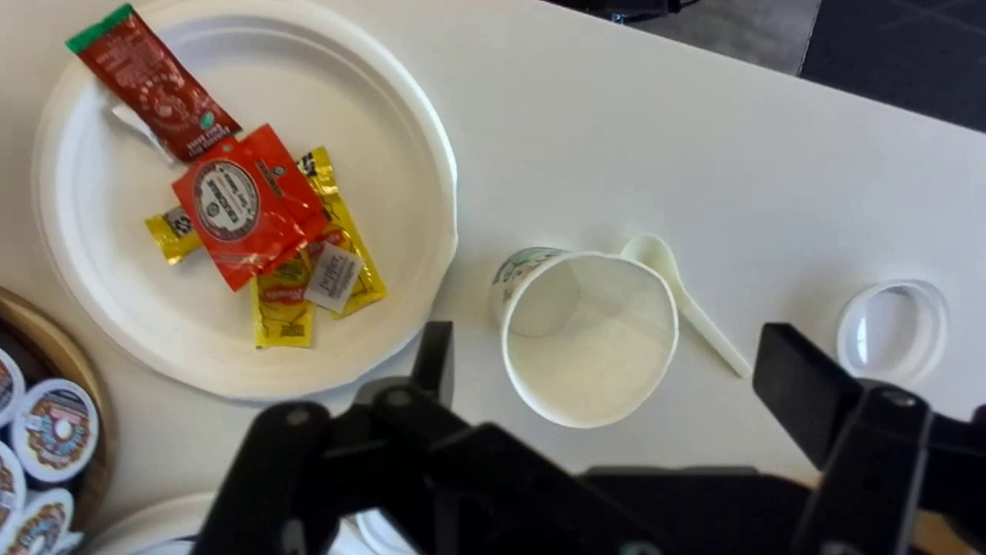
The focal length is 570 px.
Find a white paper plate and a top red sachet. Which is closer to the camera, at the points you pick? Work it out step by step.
White paper plate: at (293, 68), depth ≈ 32.1 cm
Top red sachet: at (118, 47), depth ≈ 28.6 cm
Comparison: 28.6 < 32.1
Closer: top red sachet
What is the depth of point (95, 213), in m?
0.313
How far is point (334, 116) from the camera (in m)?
0.330
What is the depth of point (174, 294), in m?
0.334
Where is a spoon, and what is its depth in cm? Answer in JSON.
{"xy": [645, 249], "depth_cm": 38.2}
